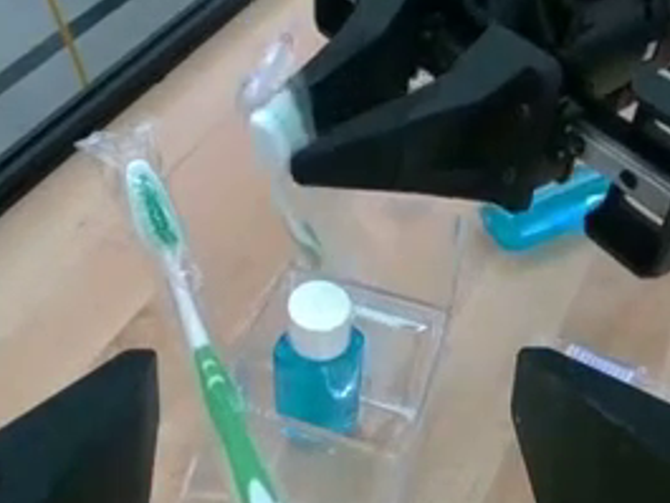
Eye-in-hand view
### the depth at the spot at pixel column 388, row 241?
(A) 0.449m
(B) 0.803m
(A) 0.449m

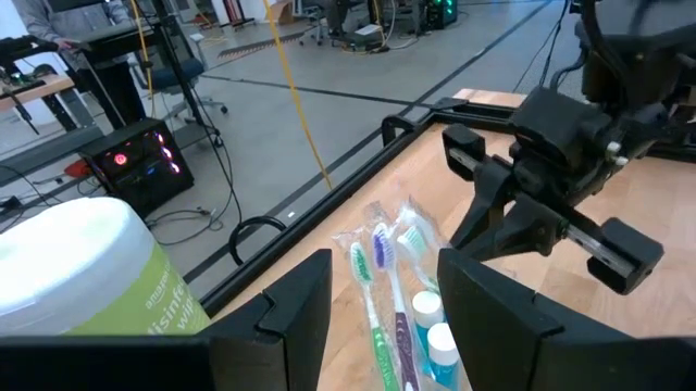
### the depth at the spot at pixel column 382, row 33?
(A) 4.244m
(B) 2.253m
(A) 4.244m

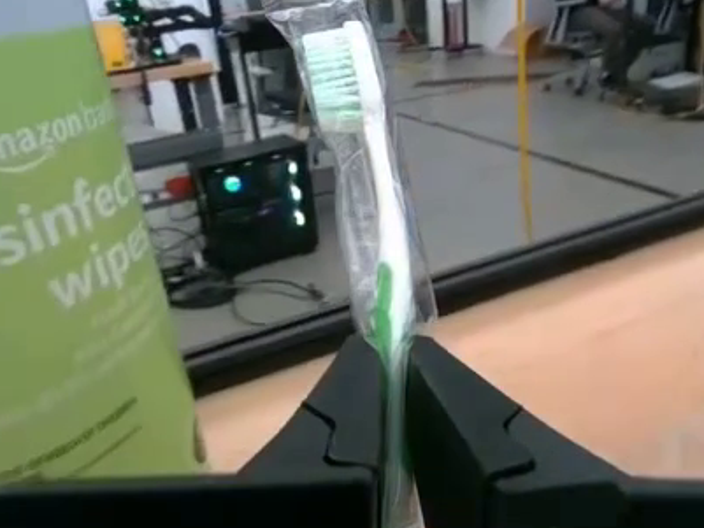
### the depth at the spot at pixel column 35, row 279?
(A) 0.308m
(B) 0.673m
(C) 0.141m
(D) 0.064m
(C) 0.141m

